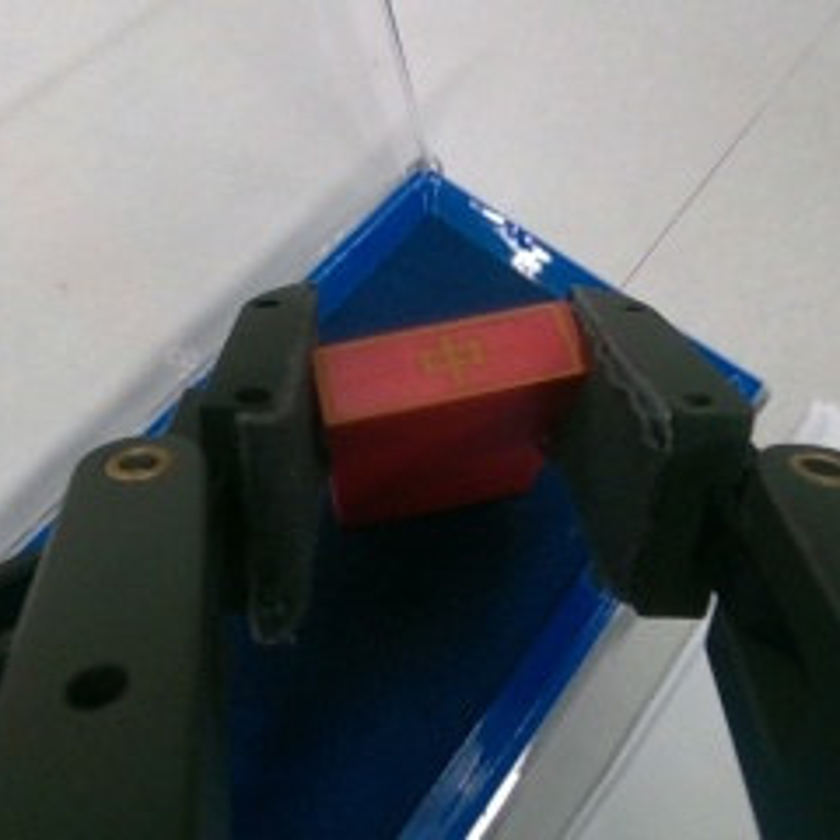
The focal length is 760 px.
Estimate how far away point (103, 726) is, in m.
0.047
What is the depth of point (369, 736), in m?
0.116
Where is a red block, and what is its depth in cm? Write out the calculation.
Pixel: (446, 393)
Endpoints: (329, 438), (573, 390)
Size in the image = √((573 - 329)² + (438 - 390)²) = 249 px
True size ≈ 2.8 cm
Distance from the camera = focal length × true size / size in the image = 760 × 2.8 / 249 = 8.5 cm
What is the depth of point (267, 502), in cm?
7.5
